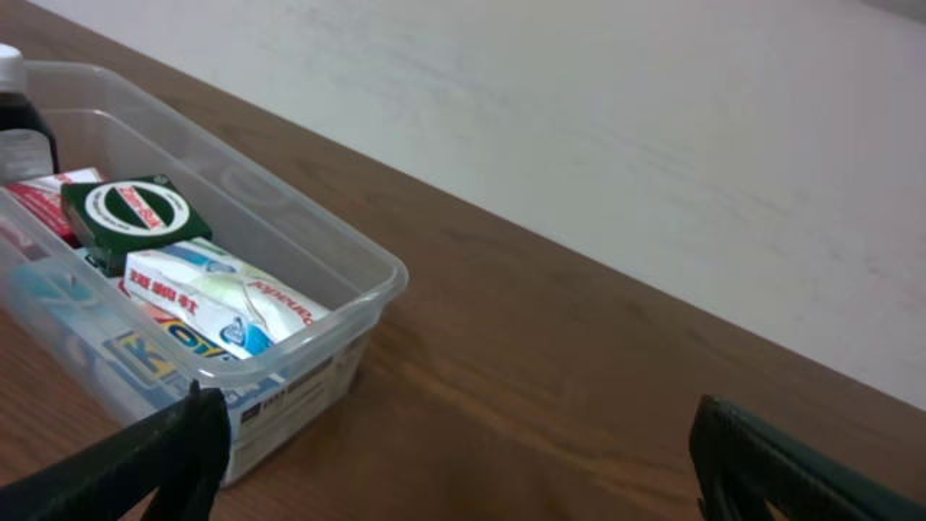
To reach the dark green Zam-Buk box located at x=130, y=216, the hand has to go left.
The axial distance from the jaws to the dark green Zam-Buk box located at x=130, y=216 is eight inches.
